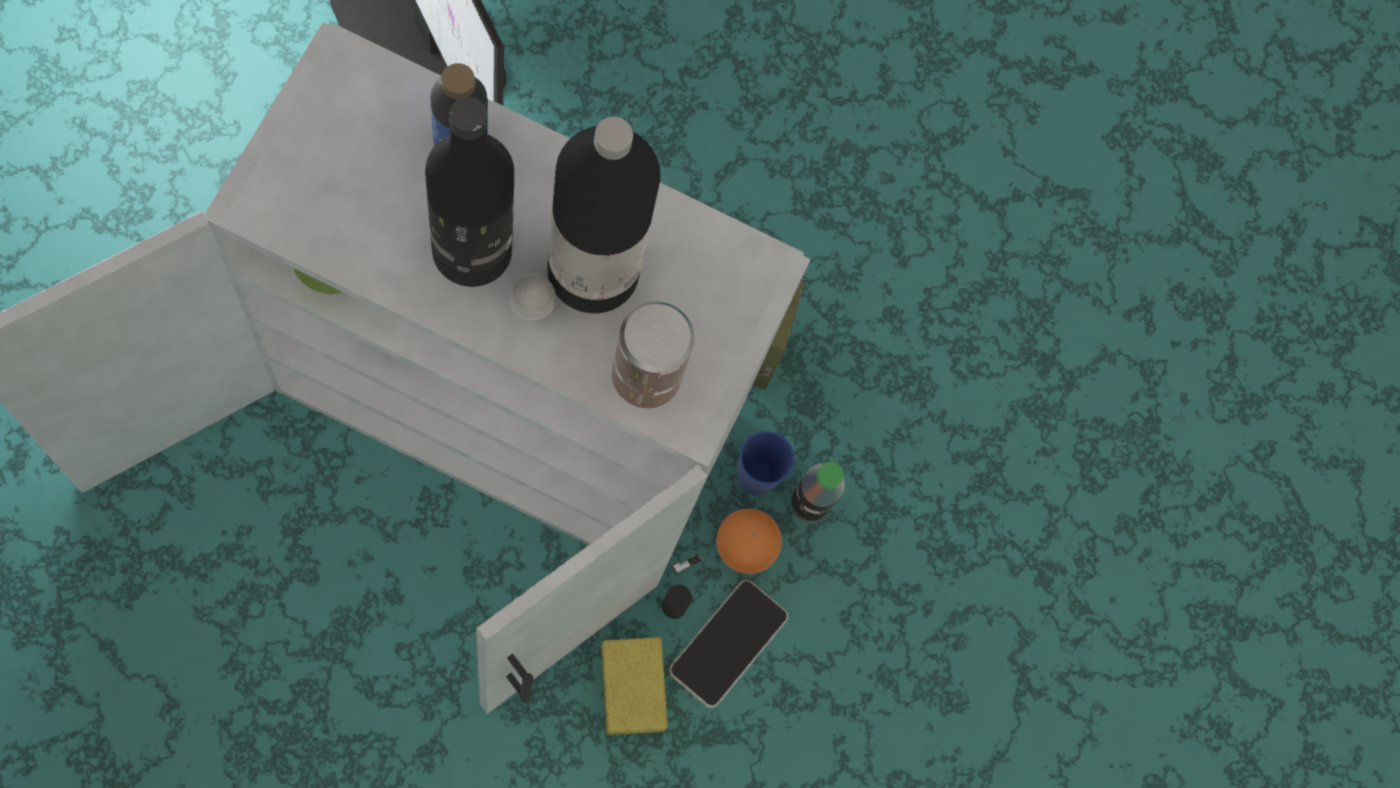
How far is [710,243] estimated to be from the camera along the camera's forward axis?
179.8 cm

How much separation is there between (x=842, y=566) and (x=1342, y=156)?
908 millimetres

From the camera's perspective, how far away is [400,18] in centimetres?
242.8

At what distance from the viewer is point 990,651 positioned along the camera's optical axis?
2284 mm

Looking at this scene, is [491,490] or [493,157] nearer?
[493,157]

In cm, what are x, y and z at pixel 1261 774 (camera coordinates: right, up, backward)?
(68.4, -46.4, -227.7)

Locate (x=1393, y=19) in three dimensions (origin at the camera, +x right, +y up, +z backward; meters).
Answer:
(0.965, 0.521, -2.600)

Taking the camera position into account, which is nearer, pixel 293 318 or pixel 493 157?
pixel 493 157

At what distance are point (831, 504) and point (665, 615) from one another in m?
0.243

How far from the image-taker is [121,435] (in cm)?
212.0

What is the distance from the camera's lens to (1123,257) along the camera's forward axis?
2.453 m

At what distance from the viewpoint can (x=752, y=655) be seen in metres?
2.243

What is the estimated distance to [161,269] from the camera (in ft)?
5.849

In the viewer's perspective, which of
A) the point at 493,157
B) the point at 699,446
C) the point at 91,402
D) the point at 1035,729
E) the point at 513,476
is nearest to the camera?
the point at 493,157

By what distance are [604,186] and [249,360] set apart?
0.770 metres

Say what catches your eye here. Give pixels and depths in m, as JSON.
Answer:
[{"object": "sponge", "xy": [633, 686], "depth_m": 2.188}]

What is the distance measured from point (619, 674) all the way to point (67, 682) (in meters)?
0.637

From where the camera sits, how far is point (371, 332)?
1.877 m
